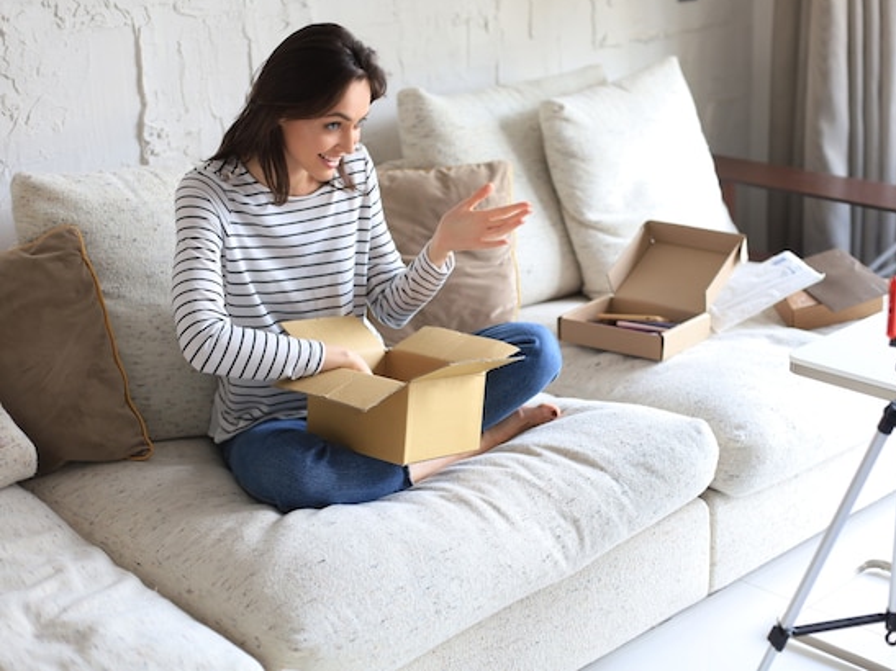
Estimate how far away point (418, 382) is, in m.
2.033
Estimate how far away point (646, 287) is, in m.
2.735
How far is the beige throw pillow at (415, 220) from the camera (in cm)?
266.0
